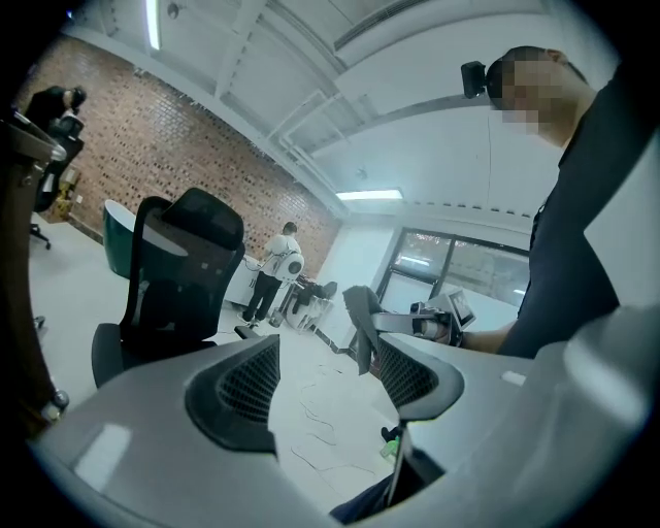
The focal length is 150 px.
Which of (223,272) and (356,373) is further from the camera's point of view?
(356,373)

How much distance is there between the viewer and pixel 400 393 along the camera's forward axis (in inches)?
3.10

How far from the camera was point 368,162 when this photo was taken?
6.883 feet

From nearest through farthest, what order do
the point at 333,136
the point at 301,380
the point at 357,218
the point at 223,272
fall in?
the point at 223,272, the point at 301,380, the point at 333,136, the point at 357,218

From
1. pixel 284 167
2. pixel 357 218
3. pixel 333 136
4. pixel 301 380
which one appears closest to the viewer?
pixel 301 380

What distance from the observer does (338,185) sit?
2.95 m

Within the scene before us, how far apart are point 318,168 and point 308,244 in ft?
4.97

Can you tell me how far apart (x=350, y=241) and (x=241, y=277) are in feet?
7.41

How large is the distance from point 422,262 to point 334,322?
77.05 inches

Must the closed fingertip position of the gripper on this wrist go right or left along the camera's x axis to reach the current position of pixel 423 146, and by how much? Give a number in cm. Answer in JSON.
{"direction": "right", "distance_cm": 109.0}

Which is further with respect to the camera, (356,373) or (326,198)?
(326,198)

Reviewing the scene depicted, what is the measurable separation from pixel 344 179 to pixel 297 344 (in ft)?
9.86

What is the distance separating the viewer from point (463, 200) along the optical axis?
6.030 feet

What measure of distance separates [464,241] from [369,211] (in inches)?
76.76

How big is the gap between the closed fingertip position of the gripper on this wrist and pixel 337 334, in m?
2.91

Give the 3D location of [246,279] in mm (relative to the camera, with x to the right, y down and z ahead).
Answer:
(-1230, 247, 2142)

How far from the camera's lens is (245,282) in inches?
84.17

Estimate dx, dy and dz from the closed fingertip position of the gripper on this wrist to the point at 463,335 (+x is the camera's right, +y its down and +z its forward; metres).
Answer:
(0.213, 0.067, 0.089)

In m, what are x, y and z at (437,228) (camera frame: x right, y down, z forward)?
(1.953, -0.636, 2.479)

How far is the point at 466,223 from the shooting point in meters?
2.11

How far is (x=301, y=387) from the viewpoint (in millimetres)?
1366

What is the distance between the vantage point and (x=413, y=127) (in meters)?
1.25

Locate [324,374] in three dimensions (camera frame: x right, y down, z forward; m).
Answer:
(-0.076, 1.435, 1.755)

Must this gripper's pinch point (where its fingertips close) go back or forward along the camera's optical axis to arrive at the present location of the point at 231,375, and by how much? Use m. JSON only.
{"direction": "back", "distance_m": 0.050}

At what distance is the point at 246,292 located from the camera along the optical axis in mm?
2179

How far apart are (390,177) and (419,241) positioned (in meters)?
1.30
